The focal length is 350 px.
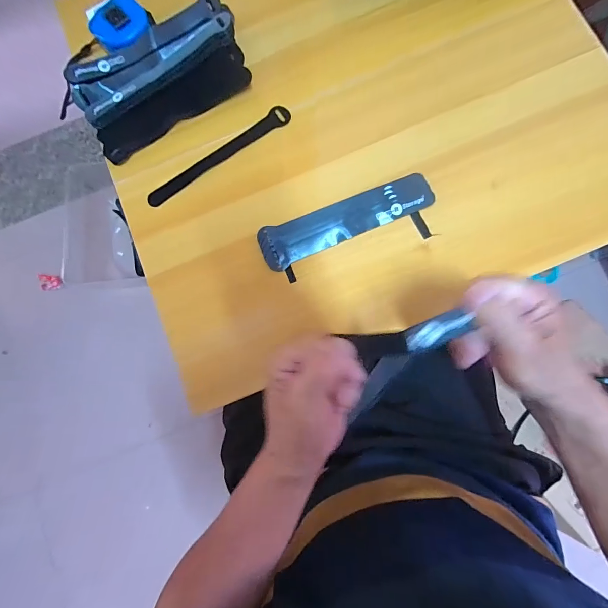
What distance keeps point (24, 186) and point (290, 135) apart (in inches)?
39.17

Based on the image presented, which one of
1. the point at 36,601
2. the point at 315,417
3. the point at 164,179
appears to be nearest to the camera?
the point at 315,417

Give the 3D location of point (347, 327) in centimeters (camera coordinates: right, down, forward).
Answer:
(4.6, 2.5, 37.1)

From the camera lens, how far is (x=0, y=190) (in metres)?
1.016

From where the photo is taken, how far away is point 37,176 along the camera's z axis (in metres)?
0.965

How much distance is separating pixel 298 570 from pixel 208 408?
0.169m

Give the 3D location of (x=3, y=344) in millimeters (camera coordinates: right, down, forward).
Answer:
(-844, 114, 979)

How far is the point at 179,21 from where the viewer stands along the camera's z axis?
1.358 ft

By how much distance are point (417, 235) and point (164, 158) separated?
31.9 centimetres

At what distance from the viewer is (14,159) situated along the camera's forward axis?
0.989m

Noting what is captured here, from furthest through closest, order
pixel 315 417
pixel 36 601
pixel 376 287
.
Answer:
pixel 36 601 > pixel 376 287 > pixel 315 417

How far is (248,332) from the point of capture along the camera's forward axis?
15.13 inches

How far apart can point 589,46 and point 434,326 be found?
421mm

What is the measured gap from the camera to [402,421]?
1.368ft

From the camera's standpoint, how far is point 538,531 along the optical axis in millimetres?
372

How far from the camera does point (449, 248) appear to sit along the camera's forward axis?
0.384 meters

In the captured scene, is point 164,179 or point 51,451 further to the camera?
point 51,451

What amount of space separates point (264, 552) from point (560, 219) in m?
0.438

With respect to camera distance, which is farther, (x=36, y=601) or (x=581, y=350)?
(x=36, y=601)

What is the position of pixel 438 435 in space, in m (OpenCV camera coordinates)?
(0.157, 0.153, 0.406)

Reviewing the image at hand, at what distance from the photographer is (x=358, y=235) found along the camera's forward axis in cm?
39.5

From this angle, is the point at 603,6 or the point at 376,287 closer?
the point at 376,287

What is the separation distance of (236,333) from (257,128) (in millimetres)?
253
